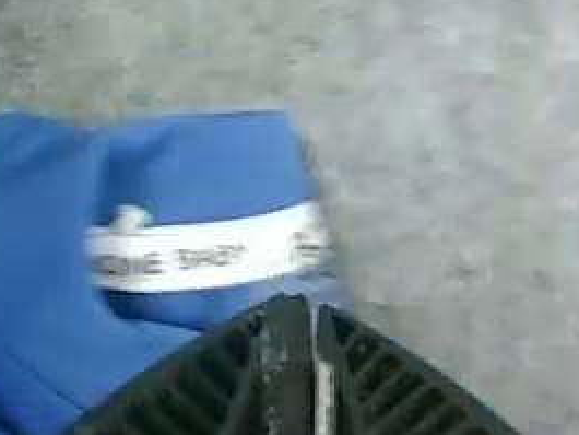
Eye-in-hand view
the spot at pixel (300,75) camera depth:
188 mm
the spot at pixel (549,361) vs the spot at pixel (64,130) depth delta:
37 mm
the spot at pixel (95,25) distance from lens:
177 mm
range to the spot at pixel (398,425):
107 mm
